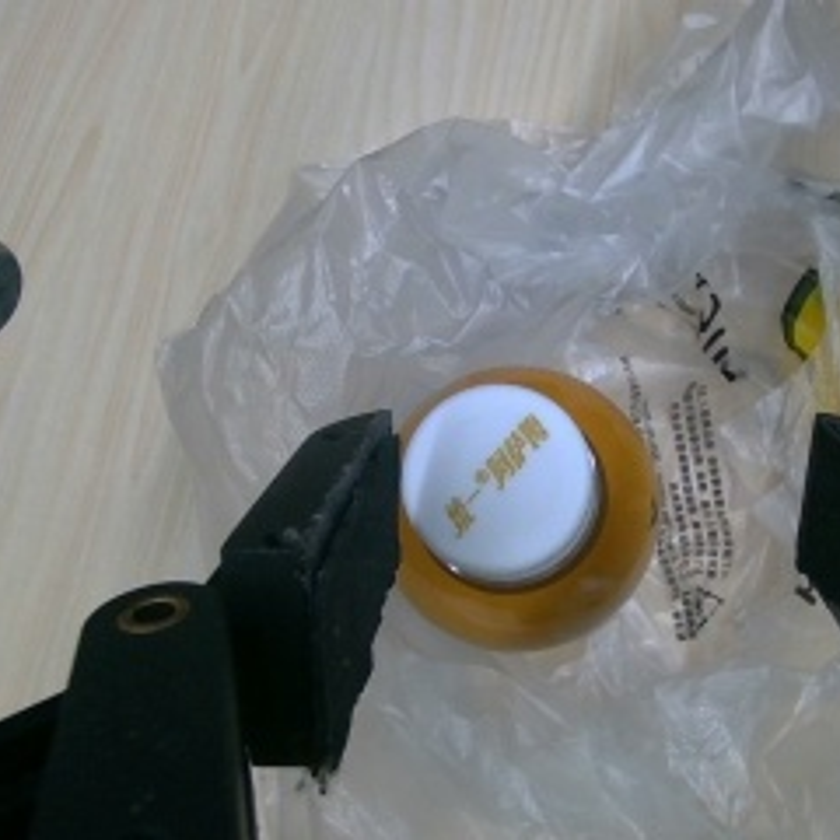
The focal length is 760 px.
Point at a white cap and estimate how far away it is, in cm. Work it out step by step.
Location: (502, 484)
Edges: (429, 413), (570, 554)
Size in pixels = sqrt((570 - 429)^2 + (554 - 413)^2) = 199 px
Physical size ≈ 3.1 cm
Distance from the camera = focal length * physical size / size in pixels = 760 * 3.1 / 199 = 11.8 cm
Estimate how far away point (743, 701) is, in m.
0.209
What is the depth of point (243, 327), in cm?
19.1
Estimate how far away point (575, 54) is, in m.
0.320
